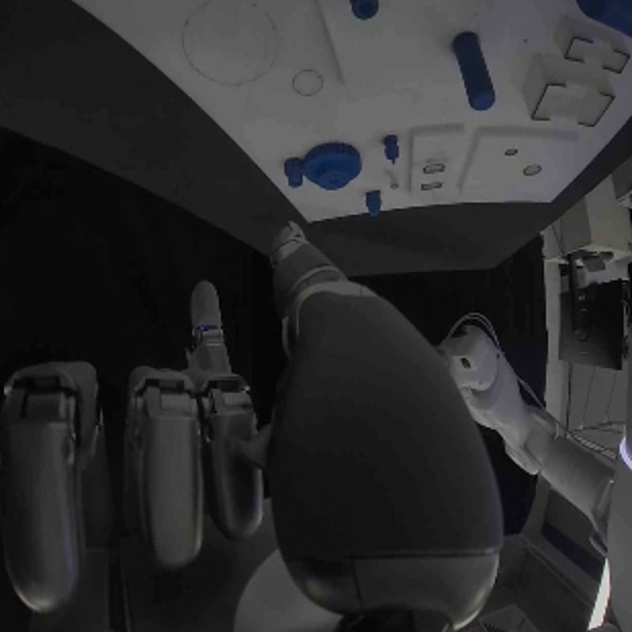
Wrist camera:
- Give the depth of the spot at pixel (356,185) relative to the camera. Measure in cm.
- 33.6 centimeters
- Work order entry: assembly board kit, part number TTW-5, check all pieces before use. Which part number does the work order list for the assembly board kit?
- Part number TTW-5
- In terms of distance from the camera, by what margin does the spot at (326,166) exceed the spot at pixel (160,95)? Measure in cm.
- 9.9 centimeters
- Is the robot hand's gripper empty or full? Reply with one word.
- Empty
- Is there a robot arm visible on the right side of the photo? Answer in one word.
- Yes
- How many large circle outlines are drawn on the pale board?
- There is one large circle outline on the board.
